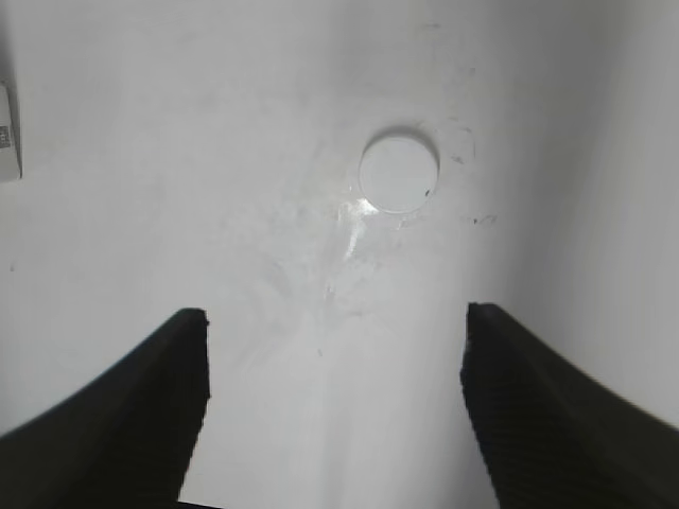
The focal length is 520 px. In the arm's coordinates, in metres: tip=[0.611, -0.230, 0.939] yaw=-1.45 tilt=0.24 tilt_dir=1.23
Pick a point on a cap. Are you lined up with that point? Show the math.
Cap: at (399, 175)
Going straight down, the gripper lands at: (394, 196)
Offset right in the image ≈ 0.001 m
Offset up in the image ≈ 0.011 m
Image right, in the arm's axes = (cos(yaw), sin(yaw)) = (cos(-1.45), sin(-1.45)) = (0.121, -0.993)
Image up, in the arm's axes = (-sin(yaw), cos(yaw)) = (0.993, 0.121)
Move = offset right · image right + offset up · image up = 0.001 · (0.121, -0.993) + 0.011 · (0.993, 0.121) = (0.011, 0.000) m
Goal = tip + move = (0.611, -0.230) + (0.011, 0.000) = (0.622, -0.230) m
Length of the move = √(0.011² + 0.000²) = 0.011 m
Lined up (within 0.02 m)? 0.011 < 0.02, so yes
